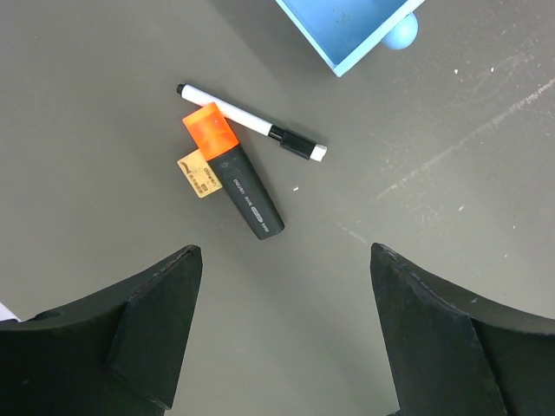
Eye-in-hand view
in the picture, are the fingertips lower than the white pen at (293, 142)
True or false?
true
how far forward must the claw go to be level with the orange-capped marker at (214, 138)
around 10.1 centimeters
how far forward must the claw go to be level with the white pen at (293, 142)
around 10.4 centimeters
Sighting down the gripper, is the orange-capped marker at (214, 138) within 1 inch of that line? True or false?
false
